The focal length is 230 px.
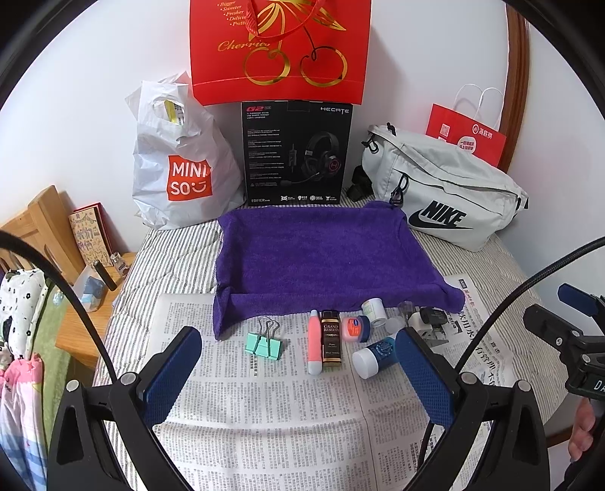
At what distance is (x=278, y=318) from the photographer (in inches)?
12.02

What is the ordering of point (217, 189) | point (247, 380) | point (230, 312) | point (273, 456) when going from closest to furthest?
point (273, 456) → point (247, 380) → point (230, 312) → point (217, 189)

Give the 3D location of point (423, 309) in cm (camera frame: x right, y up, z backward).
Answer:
(16.0, -6.1, -26.4)

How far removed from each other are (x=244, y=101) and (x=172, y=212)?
250 millimetres

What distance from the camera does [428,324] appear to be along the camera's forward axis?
271 millimetres

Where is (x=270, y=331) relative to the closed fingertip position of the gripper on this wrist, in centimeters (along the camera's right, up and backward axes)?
(-3.6, -5.4, -16.2)

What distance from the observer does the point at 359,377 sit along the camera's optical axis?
246 millimetres

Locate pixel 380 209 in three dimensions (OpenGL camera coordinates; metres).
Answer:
(0.167, 0.108, -0.443)

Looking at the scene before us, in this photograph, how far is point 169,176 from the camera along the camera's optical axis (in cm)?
34.9

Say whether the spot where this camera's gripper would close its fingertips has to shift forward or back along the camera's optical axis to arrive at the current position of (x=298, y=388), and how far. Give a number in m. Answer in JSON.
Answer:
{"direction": "forward", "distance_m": 0.106}

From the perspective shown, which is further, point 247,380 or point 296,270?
point 296,270

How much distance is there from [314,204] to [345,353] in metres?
0.35

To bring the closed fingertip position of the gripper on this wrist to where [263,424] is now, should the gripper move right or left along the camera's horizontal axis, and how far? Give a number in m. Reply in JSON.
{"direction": "left", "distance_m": 0.038}

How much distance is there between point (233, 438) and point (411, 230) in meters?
0.49

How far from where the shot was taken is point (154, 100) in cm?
23.2

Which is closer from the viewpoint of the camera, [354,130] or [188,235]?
[188,235]

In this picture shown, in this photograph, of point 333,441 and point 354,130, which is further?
point 354,130

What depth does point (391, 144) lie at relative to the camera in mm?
376

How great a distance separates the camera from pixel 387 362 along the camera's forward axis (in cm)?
23.4

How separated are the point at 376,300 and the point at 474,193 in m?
0.33

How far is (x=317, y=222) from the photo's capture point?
0.44 metres

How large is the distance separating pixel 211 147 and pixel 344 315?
330mm

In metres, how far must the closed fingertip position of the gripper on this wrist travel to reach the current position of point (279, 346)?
0.15

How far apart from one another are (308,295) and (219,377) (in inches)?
5.94

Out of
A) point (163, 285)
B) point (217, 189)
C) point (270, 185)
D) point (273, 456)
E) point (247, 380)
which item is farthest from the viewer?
point (270, 185)

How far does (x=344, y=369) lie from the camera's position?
0.838ft

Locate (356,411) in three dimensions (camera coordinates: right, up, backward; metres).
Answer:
(0.064, -0.166, -0.215)
